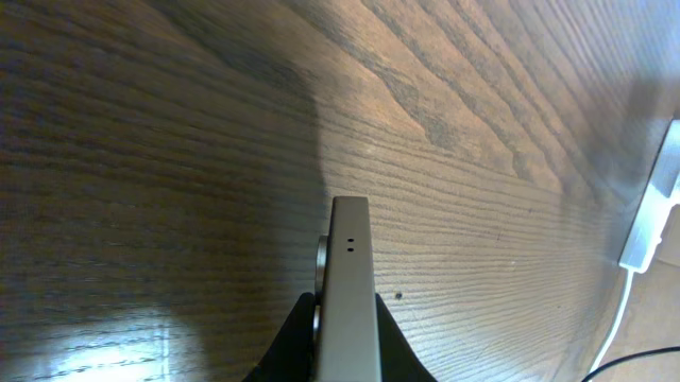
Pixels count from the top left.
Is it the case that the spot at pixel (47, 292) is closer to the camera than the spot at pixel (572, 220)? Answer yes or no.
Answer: yes
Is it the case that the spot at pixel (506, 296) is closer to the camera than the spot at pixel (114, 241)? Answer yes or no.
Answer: no
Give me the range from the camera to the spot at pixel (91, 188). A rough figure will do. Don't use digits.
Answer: three inches
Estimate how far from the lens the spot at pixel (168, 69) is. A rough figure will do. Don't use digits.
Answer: three inches
